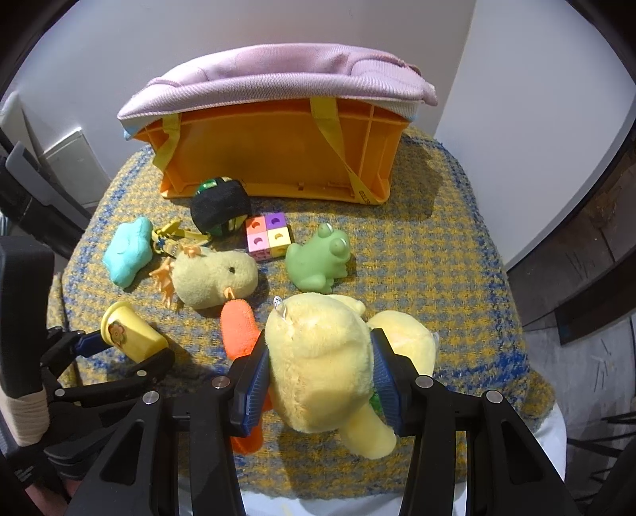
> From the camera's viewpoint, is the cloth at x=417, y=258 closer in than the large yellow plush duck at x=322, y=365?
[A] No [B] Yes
A
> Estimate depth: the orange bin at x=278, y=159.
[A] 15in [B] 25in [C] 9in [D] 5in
C
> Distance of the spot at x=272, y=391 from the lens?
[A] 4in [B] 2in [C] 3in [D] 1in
A
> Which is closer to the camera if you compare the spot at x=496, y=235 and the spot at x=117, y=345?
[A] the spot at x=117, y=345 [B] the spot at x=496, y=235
A
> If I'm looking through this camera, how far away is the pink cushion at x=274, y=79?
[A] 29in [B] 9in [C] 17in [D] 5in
D
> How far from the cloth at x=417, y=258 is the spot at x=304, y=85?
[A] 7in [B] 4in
A
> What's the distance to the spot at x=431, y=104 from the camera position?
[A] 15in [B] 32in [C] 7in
C
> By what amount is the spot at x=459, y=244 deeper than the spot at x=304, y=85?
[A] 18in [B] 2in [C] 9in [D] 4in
D
